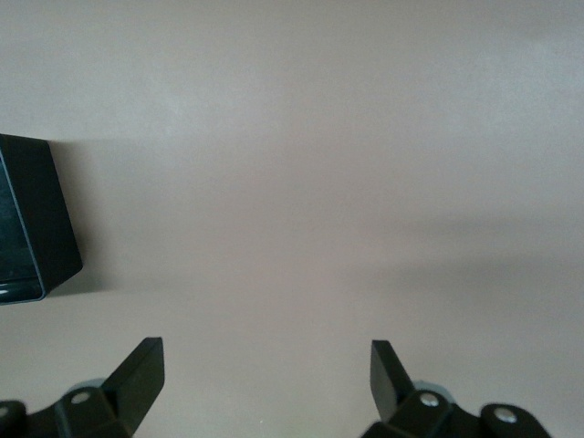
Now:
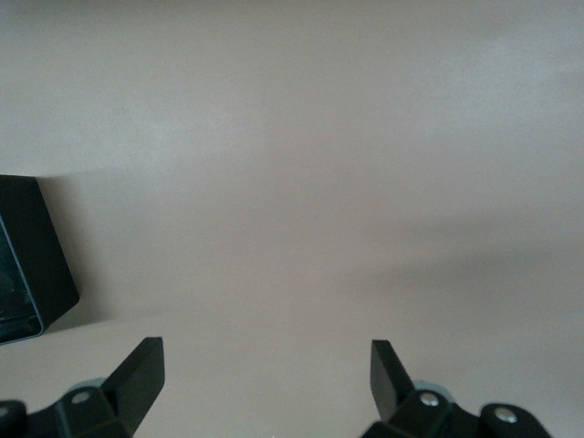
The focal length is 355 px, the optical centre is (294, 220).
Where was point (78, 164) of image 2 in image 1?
[90, 131]
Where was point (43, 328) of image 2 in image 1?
[44, 293]
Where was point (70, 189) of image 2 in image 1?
[81, 156]
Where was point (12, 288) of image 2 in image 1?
[17, 249]
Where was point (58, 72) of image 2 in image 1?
[78, 34]
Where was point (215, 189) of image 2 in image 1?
[227, 170]
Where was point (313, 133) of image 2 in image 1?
[333, 123]
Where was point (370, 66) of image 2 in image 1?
[401, 57]
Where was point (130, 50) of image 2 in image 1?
[153, 18]
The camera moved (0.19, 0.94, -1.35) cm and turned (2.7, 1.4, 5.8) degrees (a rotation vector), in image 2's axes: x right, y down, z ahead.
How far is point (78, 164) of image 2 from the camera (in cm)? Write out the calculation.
Match in image 1: (90, 131)
Lens distortion: small
With the camera's turn undone = (90, 131) rotated by (-2.7, -1.4, -5.8) degrees = (73, 169)
Parallax in x = 73 - 78 = -5 px, too small to triangulate
Estimated depth: about 56.2 cm
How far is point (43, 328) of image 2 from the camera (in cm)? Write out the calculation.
Match in image 1: (44, 293)
Lens distortion: small
With the camera's turn undone = (44, 293) rotated by (-2.7, -1.4, -5.8) degrees = (37, 338)
Parallax in y = 338 - 328 = 10 px
Pixels from centre = 338 - 220 = 118 px
Depth = (focal length * move down - pixels from centre * move ahead) / parallax = (355 * 0.94 - 118 * (-1.35)) / 10 = (333.7 - (-159.3)) / 10 = 493 / 10 = 49.3 cm
